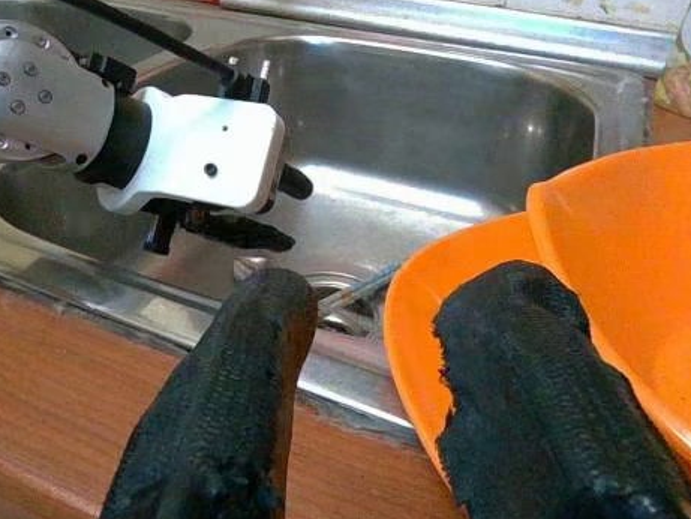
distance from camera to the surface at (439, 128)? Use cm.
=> 55.9
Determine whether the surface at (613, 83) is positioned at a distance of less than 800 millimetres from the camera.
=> Yes
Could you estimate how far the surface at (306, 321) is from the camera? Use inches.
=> 3.8
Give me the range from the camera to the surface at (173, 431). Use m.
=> 0.066
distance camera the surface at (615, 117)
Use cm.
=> 42.8
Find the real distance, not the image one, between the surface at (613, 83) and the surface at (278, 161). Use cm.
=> 33.6
